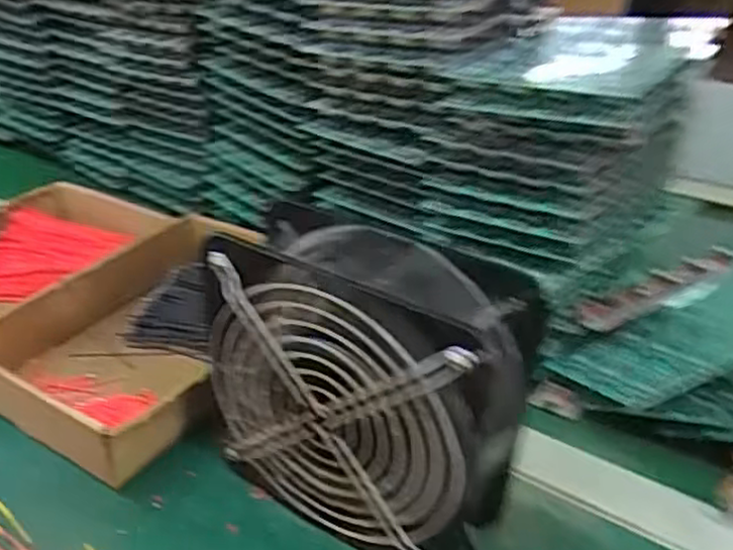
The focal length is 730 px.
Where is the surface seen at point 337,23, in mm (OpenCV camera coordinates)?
(-23, -163, 508)

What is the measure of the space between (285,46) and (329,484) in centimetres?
33.4

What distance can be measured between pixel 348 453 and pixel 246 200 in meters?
0.352

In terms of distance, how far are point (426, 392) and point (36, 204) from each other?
474 millimetres

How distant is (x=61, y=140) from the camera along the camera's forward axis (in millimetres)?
813

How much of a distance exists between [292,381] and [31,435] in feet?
0.640

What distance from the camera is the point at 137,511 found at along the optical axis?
0.374 m

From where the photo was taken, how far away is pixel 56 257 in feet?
1.884

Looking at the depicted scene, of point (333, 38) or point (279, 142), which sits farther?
point (279, 142)

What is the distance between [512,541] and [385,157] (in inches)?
10.55

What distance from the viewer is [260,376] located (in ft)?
1.149

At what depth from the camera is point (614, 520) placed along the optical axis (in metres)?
0.398

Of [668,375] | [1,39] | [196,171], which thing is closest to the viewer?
[668,375]

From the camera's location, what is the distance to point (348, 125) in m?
0.554

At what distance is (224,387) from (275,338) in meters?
0.060

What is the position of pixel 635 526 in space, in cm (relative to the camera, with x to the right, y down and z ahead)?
(13.8, 13.4, 39.6)

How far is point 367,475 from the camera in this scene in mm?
335

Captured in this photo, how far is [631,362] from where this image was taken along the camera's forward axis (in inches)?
18.36

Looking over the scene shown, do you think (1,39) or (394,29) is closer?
(394,29)

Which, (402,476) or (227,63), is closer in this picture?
(402,476)

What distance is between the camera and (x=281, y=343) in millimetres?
332

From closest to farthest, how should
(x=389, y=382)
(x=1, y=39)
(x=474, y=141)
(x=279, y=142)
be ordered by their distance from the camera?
(x=389, y=382), (x=474, y=141), (x=279, y=142), (x=1, y=39)

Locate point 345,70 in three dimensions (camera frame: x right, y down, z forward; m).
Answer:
(-0.018, -0.137, 0.524)
